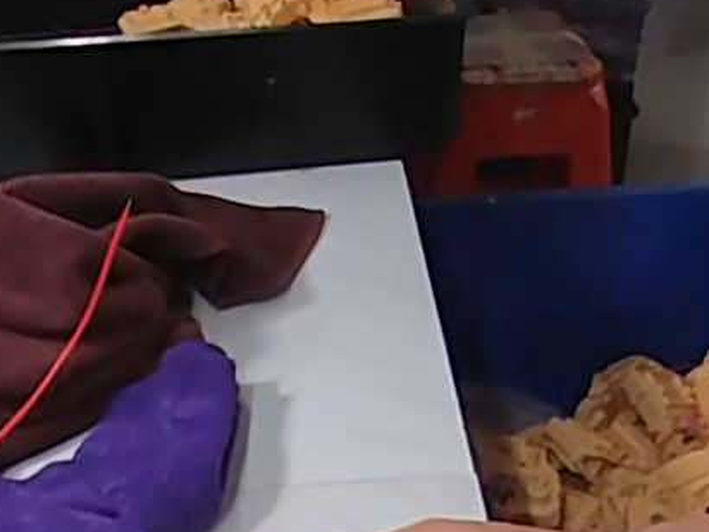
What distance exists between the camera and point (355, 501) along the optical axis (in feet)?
1.393

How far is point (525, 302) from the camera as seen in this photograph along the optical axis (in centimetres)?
86.5

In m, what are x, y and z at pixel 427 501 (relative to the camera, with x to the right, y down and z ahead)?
(0.031, 0.100, 0.424)

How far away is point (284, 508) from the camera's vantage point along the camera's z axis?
0.419 m

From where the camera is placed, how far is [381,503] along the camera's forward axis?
424 millimetres

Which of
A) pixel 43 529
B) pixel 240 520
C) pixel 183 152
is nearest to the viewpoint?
pixel 43 529

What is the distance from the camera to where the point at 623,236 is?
82.7 cm

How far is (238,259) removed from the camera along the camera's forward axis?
52.4 centimetres

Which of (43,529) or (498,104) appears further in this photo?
(498,104)

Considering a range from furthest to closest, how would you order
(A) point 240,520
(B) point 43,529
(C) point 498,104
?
1. (C) point 498,104
2. (A) point 240,520
3. (B) point 43,529

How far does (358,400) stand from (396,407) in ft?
0.065

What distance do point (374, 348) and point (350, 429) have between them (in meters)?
0.062

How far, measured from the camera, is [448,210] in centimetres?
81.1

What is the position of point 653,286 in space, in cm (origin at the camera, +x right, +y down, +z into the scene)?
(25.8, 1.8, 85.2)

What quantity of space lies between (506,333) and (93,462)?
53.0 centimetres

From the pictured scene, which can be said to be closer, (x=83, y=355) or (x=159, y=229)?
(x=83, y=355)

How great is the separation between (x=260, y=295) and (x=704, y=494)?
1.055 feet

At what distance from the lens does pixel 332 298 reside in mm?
551

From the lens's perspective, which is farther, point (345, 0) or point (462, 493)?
point (345, 0)

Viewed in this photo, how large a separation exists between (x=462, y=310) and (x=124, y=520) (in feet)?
1.731

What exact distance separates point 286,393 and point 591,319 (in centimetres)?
45.8

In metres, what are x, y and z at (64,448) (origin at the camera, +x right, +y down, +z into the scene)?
(-0.129, 0.081, 0.444)

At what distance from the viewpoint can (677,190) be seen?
811 millimetres
